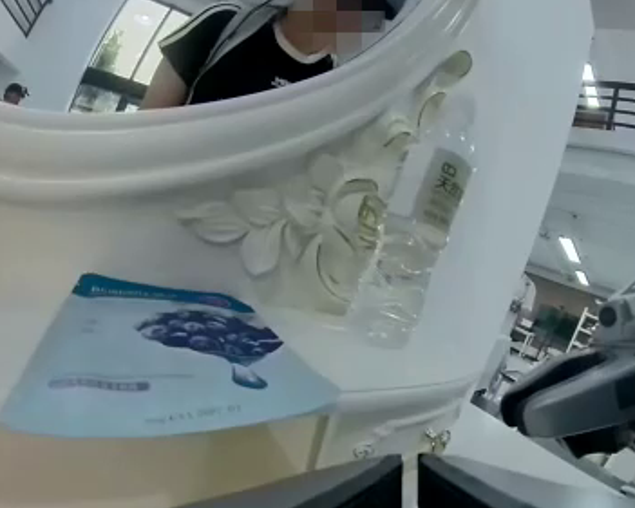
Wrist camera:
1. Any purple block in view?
no
